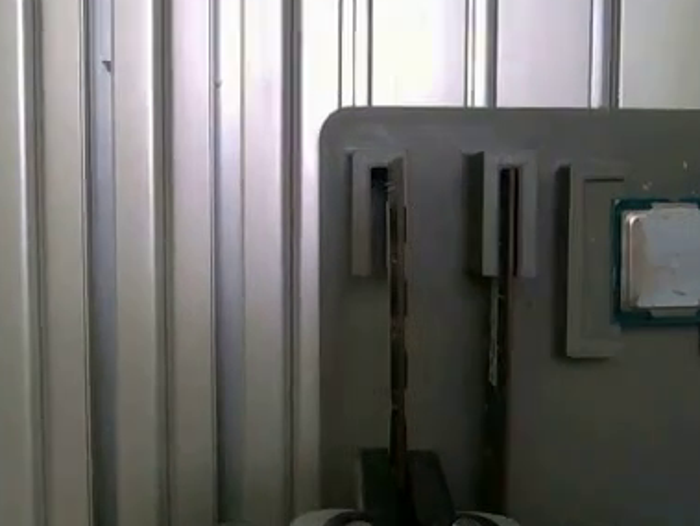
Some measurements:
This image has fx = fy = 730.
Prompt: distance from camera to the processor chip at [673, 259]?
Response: Along the camera's viewing axis, the processor chip at [673, 259] is 21.3 centimeters out.

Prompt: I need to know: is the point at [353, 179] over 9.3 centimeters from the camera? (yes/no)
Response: yes

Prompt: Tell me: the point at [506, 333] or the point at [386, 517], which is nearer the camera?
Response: The nearer to the camera, of the point at [506, 333] and the point at [386, 517], is the point at [386, 517].

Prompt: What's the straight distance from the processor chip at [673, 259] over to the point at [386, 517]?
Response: Measured in 3D, the distance from the processor chip at [673, 259] to the point at [386, 517] is 13.4 centimeters.

